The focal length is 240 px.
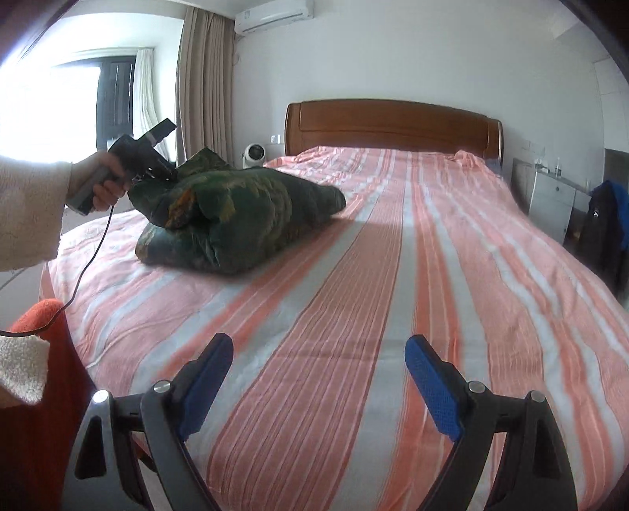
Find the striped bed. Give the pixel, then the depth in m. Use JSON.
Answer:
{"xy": [432, 275], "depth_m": 0.309}

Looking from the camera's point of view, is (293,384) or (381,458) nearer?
(381,458)

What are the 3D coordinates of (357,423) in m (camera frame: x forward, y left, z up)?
(0.137, -0.029, -0.103)

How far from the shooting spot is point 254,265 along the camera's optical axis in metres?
0.327

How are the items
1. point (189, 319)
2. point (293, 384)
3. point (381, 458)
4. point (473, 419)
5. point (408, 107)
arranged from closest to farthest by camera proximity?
1. point (473, 419)
2. point (381, 458)
3. point (293, 384)
4. point (189, 319)
5. point (408, 107)

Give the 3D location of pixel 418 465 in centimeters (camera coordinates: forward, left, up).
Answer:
(10.3, -6.4, -12.2)

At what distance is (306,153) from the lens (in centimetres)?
203.4

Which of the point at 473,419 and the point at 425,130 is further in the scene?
the point at 425,130

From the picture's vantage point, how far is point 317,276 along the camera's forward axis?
308 mm

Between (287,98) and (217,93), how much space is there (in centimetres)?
87.1

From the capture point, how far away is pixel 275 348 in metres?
0.201

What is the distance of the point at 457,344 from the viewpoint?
0.633ft

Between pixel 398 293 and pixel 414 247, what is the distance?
15.4cm

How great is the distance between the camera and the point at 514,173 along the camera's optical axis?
1.535 metres

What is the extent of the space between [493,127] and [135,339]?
2447mm

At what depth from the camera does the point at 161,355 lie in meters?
0.180

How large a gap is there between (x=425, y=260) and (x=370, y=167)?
51.06 inches

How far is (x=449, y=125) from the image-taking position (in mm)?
1531
